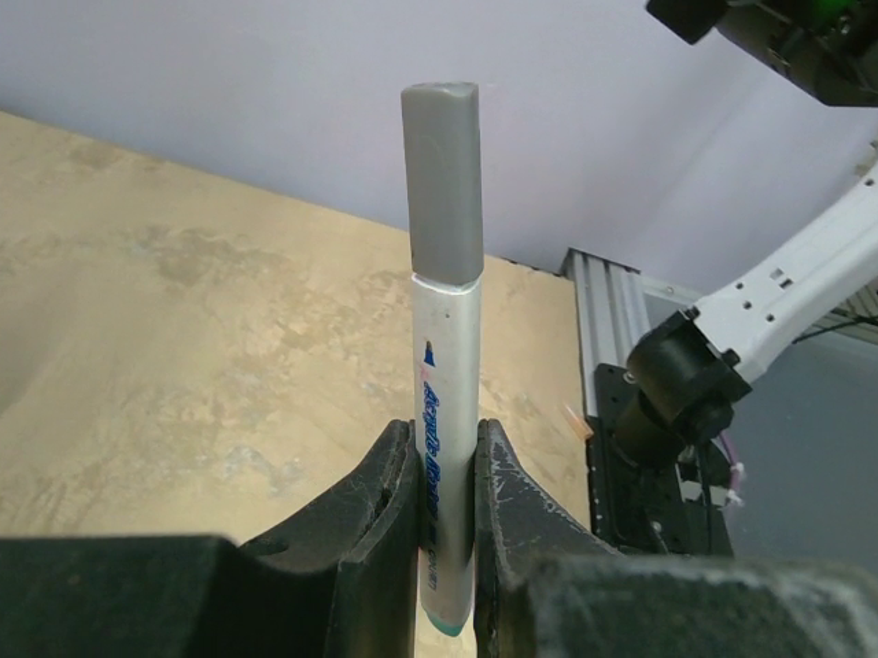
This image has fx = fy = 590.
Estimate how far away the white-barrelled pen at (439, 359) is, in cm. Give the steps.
True size ≈ 1.2 cm
Edges: (414, 360), (479, 358)
Size in the image = √((479 − 414)² + (360 − 358)²) = 65 px
Depth = focal length × true size ÷ size in the image = 590 × 1.2 ÷ 65 = 10.9 cm
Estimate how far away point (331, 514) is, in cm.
8.5
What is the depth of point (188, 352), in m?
0.49
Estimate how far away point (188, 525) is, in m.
0.39
